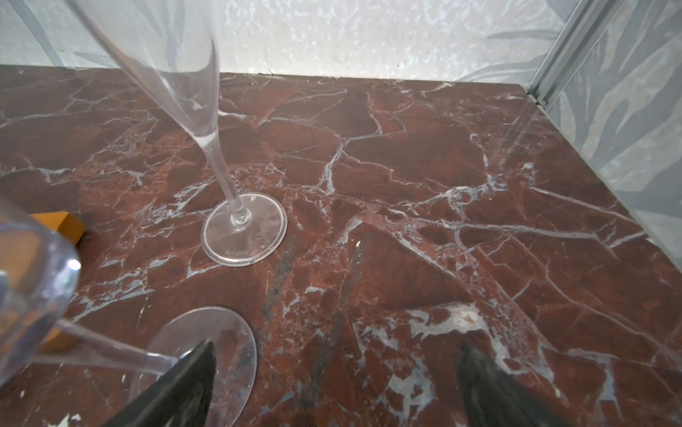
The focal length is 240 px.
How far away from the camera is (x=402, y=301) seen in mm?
166

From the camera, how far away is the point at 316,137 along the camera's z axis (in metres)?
0.27

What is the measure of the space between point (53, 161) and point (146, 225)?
15.1 cm

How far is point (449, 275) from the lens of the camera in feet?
0.58

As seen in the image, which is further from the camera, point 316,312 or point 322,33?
point 322,33

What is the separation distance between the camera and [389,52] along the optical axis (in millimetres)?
379

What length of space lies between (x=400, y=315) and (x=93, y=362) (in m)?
0.19

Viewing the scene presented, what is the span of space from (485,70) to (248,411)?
0.50m

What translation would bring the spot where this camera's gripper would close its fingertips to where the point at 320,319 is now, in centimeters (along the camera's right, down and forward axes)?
(-0.7, 1.4, 6.4)

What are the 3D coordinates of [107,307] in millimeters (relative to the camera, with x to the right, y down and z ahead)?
(-151, 58, 161)

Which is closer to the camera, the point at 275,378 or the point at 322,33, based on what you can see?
the point at 275,378

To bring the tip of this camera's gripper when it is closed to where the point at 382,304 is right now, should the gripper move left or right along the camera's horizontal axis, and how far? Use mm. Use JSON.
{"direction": "right", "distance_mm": 36}

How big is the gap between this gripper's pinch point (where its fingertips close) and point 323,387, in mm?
60

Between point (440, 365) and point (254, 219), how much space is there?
0.17 metres

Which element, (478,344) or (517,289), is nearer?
(478,344)

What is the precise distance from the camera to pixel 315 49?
0.38m

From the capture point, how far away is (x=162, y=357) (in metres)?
0.14

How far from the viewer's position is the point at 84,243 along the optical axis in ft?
0.62

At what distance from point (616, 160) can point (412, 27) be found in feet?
1.01

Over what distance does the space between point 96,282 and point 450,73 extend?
0.50 metres

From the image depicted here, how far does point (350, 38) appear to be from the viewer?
0.37 meters

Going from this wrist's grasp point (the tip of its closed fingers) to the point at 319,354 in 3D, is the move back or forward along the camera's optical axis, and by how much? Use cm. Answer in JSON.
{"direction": "forward", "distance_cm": 5.2}

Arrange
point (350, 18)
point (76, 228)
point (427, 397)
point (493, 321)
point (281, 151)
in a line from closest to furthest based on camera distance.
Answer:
point (427, 397), point (493, 321), point (76, 228), point (281, 151), point (350, 18)

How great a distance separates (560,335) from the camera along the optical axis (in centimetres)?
15.5

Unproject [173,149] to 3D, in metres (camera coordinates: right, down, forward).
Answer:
(-0.171, -0.066, 0.259)

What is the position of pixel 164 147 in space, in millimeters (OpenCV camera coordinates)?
(-183, -69, 262)

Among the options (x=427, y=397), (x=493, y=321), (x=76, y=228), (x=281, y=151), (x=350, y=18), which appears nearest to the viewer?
(x=427, y=397)
